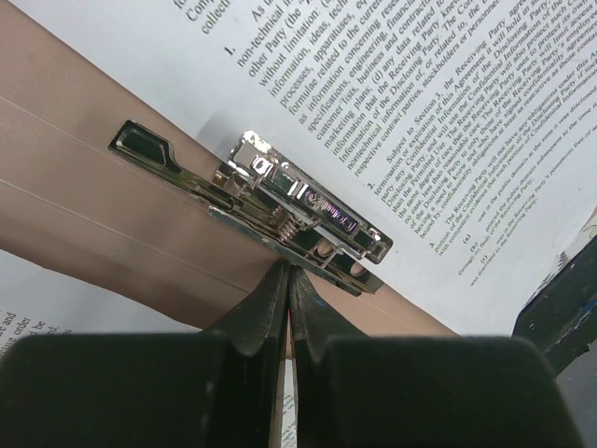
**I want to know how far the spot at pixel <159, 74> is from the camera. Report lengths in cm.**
10.4 cm.

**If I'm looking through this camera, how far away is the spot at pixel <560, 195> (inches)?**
7.8 in.

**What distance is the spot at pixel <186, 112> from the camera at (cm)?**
11.1 cm.

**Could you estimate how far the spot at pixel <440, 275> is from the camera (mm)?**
192 mm.

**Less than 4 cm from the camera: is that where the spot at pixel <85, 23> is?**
No.

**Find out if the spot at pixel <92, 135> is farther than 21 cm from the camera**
No.

